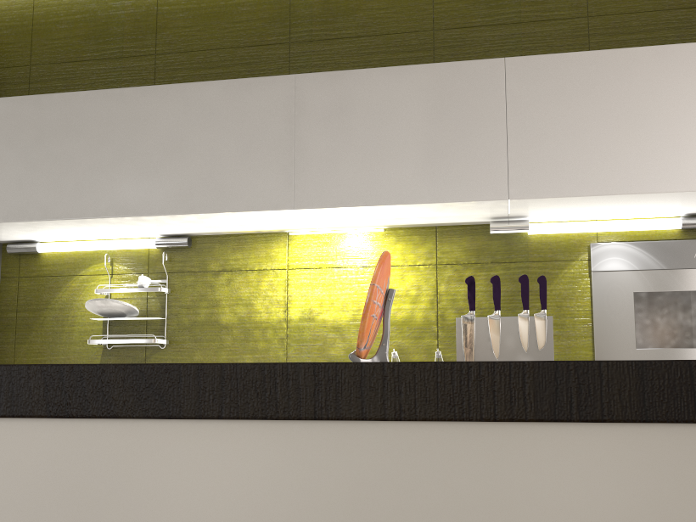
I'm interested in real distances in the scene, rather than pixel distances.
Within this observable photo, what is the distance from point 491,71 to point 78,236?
1.56m

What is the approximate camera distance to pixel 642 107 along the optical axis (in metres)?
2.14

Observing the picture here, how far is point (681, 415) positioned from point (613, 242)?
1892 millimetres

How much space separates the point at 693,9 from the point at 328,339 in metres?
1.63

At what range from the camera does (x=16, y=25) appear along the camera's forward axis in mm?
3012

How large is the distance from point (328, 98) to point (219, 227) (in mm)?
596

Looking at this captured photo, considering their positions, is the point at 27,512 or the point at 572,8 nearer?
the point at 27,512

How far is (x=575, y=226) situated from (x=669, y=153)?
15.8 inches

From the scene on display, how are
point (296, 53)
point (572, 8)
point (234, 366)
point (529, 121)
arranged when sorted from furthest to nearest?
point (296, 53)
point (572, 8)
point (529, 121)
point (234, 366)

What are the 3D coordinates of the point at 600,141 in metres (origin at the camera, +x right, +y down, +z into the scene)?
(0.72, -0.34, 2.14)

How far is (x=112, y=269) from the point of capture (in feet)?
9.08

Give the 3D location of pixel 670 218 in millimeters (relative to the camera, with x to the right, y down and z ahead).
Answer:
(1019, -134, 2364)

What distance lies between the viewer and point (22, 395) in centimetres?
75

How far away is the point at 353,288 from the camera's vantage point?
2570mm

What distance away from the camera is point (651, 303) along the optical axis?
2352mm

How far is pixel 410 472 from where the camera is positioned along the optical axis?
67 cm

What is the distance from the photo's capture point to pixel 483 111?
2229 mm

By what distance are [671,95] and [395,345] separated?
113 cm

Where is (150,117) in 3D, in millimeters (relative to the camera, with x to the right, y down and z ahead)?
(-634, -461, 2452)

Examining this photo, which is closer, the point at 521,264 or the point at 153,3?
the point at 521,264

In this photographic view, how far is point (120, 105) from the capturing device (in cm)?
248

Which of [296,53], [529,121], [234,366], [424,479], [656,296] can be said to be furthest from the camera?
[296,53]

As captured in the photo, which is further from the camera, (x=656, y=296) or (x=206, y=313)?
(x=206, y=313)
